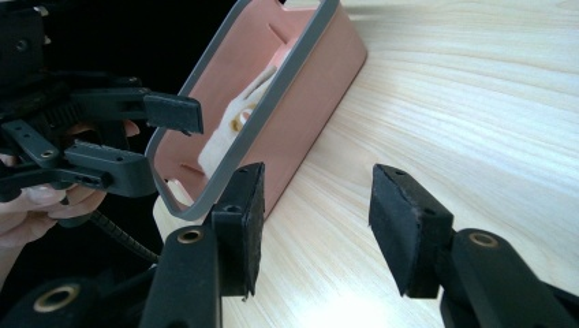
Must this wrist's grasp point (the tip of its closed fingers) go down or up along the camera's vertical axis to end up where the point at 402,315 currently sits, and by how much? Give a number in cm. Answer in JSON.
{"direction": "down", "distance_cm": 9.5}

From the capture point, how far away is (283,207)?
0.316m

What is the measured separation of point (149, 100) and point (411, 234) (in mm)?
189

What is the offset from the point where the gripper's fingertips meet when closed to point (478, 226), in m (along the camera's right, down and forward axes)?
(0.116, 0.032, 0.081)

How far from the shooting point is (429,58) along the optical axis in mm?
268

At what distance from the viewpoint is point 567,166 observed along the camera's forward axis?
175 millimetres

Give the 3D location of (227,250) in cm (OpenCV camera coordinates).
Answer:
(-1.5, 2.1, 7.2)

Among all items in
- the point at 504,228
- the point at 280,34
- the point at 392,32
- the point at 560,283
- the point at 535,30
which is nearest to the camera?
the point at 560,283

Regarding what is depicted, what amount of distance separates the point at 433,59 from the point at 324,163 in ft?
0.451

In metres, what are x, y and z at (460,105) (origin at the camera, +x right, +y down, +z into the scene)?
(0.136, -0.047, 0.232)

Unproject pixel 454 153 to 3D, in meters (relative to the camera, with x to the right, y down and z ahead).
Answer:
(0.124, -0.008, 0.221)

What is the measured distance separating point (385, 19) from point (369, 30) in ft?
0.066

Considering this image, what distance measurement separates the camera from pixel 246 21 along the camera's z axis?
1.315 feet

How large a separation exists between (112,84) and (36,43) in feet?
0.158

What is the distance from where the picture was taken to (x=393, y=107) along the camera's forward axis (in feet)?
0.897

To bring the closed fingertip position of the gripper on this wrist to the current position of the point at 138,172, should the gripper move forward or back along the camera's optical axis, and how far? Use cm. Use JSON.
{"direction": "forward", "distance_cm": 3.8}

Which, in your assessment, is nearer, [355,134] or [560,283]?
[560,283]

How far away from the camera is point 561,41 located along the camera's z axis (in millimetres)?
203

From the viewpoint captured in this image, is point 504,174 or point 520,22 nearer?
point 504,174

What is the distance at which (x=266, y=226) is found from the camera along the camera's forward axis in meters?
0.321

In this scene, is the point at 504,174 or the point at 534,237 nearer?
the point at 534,237

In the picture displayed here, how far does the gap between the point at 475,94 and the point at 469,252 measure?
21.1 cm

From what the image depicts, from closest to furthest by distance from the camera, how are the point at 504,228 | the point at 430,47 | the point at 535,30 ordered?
the point at 504,228, the point at 535,30, the point at 430,47

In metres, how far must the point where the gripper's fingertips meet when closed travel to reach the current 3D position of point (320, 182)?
0.186

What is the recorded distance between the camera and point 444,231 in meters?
0.070

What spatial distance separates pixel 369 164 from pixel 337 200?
4.3 centimetres

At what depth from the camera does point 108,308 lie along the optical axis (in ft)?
0.182
